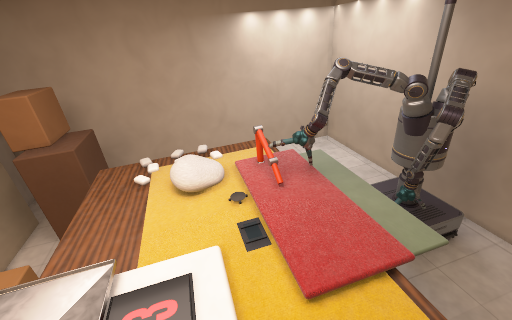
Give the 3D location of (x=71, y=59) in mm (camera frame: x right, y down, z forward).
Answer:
(-2059, -1121, 2731)

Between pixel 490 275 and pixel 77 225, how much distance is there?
2.773 metres

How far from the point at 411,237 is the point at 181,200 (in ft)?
4.276

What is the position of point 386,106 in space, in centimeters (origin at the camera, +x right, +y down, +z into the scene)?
(151.5, -62.1, 284.1)

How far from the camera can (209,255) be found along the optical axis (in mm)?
1128

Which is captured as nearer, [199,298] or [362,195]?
[199,298]

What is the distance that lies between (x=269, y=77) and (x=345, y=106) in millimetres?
1183

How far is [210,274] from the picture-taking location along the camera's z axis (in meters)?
1.037

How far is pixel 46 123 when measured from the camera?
2183mm

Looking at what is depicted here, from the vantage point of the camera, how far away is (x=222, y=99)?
11.199 feet

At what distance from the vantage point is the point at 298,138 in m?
1.568

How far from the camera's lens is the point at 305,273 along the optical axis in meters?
0.996

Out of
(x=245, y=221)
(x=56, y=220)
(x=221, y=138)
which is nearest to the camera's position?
(x=245, y=221)

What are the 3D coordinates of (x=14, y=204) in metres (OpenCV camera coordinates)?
(-2.352, 0.433, 2.384)

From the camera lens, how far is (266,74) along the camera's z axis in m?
3.452

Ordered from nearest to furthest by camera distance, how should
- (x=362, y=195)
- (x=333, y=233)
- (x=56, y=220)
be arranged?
(x=333, y=233), (x=362, y=195), (x=56, y=220)

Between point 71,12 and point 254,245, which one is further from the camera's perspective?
point 71,12

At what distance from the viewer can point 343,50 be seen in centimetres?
335.5

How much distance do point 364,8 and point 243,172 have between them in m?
2.538

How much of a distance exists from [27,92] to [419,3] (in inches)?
141.65

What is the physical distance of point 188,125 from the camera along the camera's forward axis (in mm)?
3422

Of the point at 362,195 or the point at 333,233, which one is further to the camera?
the point at 362,195

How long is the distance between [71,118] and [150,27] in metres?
1.453
